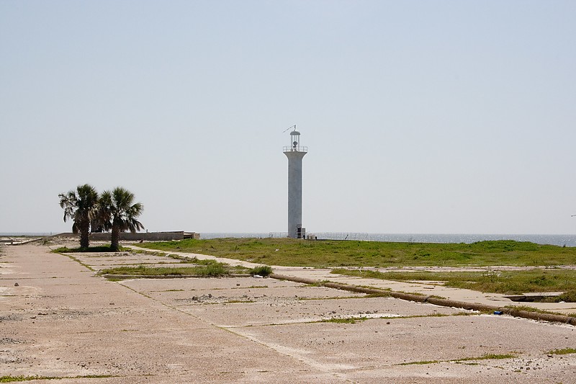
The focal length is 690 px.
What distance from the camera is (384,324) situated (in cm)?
1238

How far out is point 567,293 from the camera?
15.4 metres

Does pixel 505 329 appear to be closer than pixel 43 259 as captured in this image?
Yes

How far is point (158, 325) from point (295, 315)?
2810 millimetres

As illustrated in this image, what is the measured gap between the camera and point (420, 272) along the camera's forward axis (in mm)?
26531

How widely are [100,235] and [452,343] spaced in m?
73.2

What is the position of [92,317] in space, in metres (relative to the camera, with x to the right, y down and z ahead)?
(-3.81, 2.44, 13.48)

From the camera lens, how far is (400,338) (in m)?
10.7

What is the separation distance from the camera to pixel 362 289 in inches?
745

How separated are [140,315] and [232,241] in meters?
55.8

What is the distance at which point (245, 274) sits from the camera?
26.4 m

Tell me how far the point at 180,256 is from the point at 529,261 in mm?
20267

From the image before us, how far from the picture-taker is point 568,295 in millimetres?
15227

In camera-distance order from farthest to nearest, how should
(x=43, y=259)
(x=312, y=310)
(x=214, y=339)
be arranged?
(x=43, y=259) → (x=312, y=310) → (x=214, y=339)

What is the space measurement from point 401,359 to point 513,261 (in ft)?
99.9

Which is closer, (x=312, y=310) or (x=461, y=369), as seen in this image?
(x=461, y=369)

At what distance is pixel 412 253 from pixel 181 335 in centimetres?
3500

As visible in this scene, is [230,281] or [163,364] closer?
[163,364]

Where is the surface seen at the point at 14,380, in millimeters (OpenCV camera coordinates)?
(-3067, 2109, 7762)

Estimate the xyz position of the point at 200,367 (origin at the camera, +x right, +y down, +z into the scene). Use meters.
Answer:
(-1.07, 2.15, 8.48)

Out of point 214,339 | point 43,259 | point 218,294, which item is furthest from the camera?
point 43,259

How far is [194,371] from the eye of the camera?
27.1 ft

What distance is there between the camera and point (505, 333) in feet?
36.3
